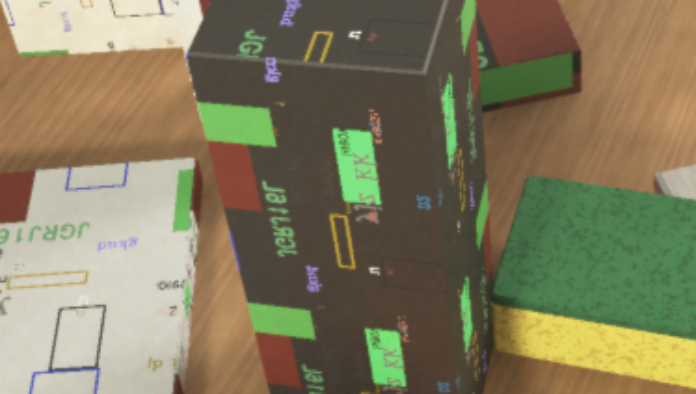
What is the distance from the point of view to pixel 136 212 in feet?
2.025

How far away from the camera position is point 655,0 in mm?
693

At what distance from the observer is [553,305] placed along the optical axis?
53.6 cm

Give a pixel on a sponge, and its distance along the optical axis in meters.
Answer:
(637, 285), 0.538 meters

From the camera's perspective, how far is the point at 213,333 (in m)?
0.588

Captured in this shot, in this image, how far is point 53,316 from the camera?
0.584 m

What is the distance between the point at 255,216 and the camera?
452 mm

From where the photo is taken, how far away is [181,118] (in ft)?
2.212

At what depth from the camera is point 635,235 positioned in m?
0.554
